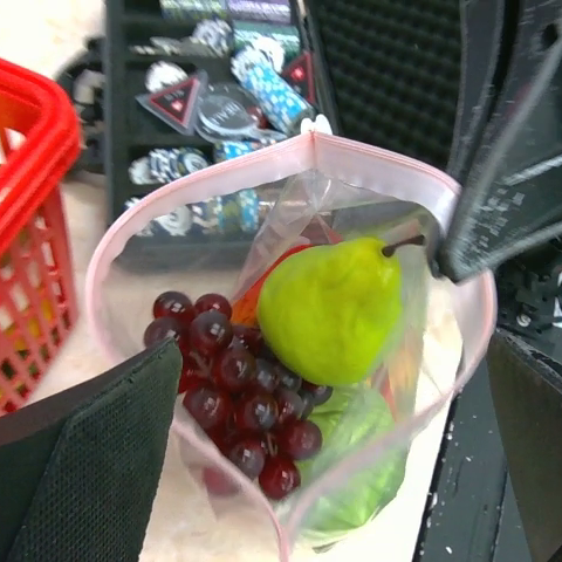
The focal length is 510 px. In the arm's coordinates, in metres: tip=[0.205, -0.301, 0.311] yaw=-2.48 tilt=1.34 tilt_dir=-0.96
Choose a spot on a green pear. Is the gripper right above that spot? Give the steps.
Green pear: pixel (330, 307)
Where the gripper would land: (292, 412)
Error right in the image ≈ 0.008 m
Error up in the image ≈ 0.035 m
Image right, in the arm's axes = (cos(yaw), sin(yaw)) = (cos(-2.48), sin(-2.48)) = (-0.789, -0.614)
Image up, in the arm's axes = (-sin(yaw), cos(yaw)) = (0.614, -0.789)
Move = error right * image right + error up * image up = 0.008 * (-0.789, -0.614) + 0.035 * (0.614, -0.789) = (0.015, -0.033) m
New position = tip + move = (0.205, -0.301) + (0.015, -0.033) = (0.220, -0.334) m
Length of the move = sqrt(0.015^2 + (-0.033)^2) = 0.036 m
Lined up (within 0.02 m)? 0.036 >= 0.02, so no
